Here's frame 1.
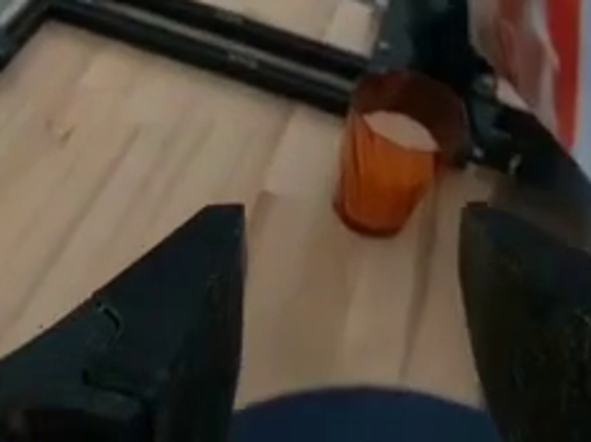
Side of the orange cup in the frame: right.
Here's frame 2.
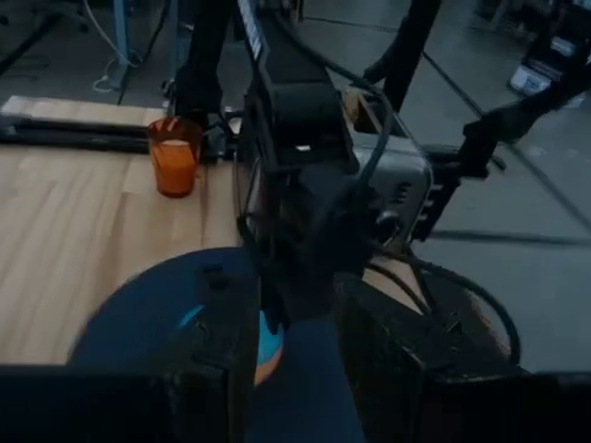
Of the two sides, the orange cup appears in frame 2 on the left.
